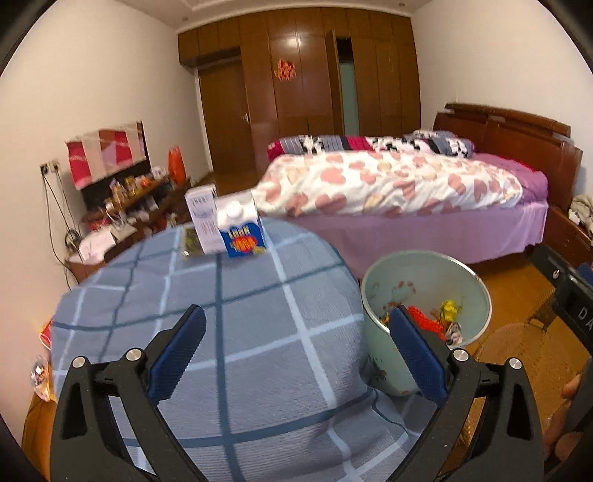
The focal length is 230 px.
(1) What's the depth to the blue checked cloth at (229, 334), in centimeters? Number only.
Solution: 27.2
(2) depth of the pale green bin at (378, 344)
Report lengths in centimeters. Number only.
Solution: 28.2
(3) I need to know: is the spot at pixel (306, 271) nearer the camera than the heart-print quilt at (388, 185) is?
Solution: Yep.
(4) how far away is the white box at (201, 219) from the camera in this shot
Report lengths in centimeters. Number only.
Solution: 40.7
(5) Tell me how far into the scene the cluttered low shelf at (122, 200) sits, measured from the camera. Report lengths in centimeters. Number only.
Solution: 118.8
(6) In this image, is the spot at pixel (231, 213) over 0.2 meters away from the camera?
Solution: Yep.
